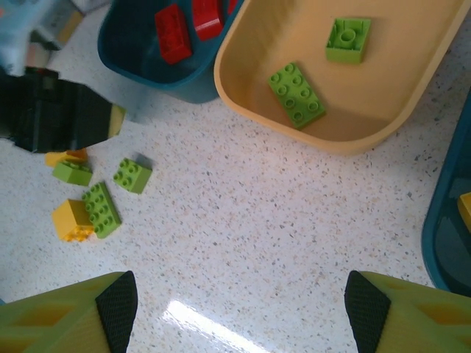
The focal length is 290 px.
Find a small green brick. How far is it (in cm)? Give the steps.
Position in the image: (303, 107)
Edge pixels: (282, 104), (310, 87)
Span in pixels = √((310 − 282)² + (104 − 87)²) = 33 px
Actual span ≈ 3.0 cm
Depth = focal length × actual span / span in pixels = 290 × 3.0 / 33 = 26.4 cm
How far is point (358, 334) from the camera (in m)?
0.086
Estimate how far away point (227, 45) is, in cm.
25.4
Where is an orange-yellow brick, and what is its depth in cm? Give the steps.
Position in the image: (72, 223)
Edge pixels: (64, 201), (79, 241)
Span in pixels = √((79 − 64)² + (241 − 201)²) = 43 px
Actual span ≈ 5.0 cm
Depth = focal length × actual span / span in pixels = 290 × 5.0 / 43 = 33.7 cm
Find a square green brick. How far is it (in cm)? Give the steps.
Position in the image: (346, 47)
Edge pixels: (329, 36), (365, 43)
Span in pixels = √((365 − 329)² + (43 − 36)²) = 37 px
Actual span ≈ 3.3 cm
Depth = focal length × actual span / span in pixels = 290 × 3.3 / 37 = 25.9 cm
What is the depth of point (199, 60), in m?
0.340
